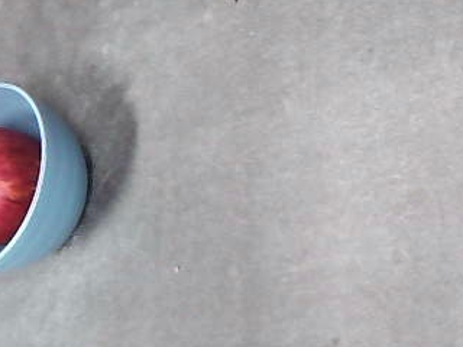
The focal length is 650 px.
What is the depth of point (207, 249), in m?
0.377
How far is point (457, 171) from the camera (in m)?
0.316
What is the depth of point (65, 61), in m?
0.462
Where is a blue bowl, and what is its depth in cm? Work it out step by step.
Position in the image: (3, 104)
Edges: (2, 84), (2, 271)
Size in pixels = 271 - 84 = 187 px
Physical size ≈ 11.5 cm
Depth = focal length * physical size / size in pixels = 650 * 11.5 / 187 = 40.0 cm
